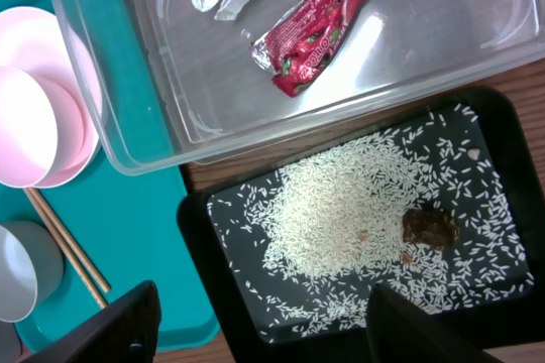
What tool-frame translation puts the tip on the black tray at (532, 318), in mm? right 208, down 129 and forward 113
